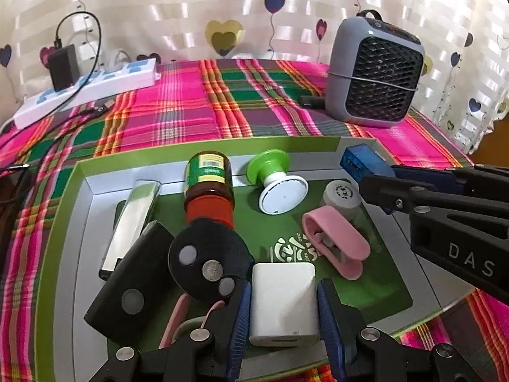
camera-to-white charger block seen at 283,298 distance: 11.2 cm
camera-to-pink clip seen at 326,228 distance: 14.4 cm
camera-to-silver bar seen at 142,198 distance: 15.0 cm
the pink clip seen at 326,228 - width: 2.5 cm
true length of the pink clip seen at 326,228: 4.7 cm
